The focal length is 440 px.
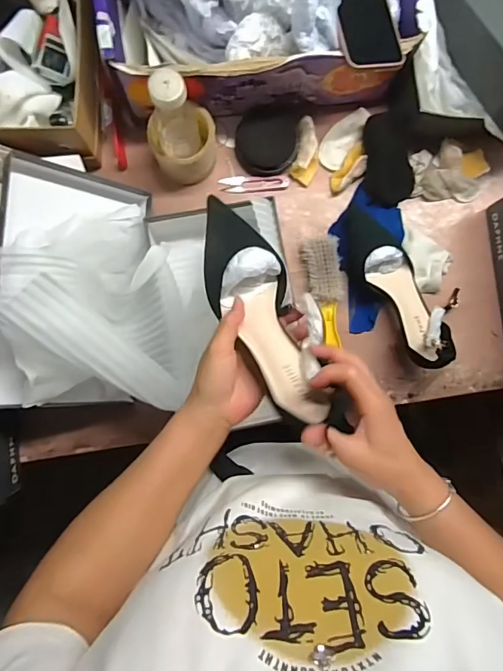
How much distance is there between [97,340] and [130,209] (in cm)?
17.9

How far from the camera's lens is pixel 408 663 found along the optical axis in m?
0.22

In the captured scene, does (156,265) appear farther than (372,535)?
Yes

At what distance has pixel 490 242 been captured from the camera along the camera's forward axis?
0.68 meters

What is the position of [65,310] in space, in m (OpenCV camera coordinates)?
(-0.201, -0.027, 0.489)

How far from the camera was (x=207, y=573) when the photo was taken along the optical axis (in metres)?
0.28

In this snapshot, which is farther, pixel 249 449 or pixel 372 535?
pixel 249 449

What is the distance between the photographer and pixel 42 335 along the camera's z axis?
48.5cm

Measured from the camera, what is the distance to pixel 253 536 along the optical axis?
1.033 feet

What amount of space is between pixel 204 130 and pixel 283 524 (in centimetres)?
50.5

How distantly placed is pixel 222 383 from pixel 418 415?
1.02 m

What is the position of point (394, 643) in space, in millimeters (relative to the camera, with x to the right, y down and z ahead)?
(76, 163, 234)

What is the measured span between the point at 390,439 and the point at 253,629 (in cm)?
19.1

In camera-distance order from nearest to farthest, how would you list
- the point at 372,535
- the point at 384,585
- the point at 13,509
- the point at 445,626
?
1. the point at 445,626
2. the point at 384,585
3. the point at 372,535
4. the point at 13,509

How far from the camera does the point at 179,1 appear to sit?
57.1cm

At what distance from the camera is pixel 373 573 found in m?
0.28

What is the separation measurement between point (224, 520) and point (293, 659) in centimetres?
11.0

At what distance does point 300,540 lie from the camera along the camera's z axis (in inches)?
12.24

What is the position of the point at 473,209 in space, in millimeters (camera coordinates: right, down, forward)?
(354, -200, 685)

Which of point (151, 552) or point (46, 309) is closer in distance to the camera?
point (151, 552)

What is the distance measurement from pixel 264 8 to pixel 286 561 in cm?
61.9

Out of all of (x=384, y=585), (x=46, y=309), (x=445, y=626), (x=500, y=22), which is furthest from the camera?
(x=500, y=22)

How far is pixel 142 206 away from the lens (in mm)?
651
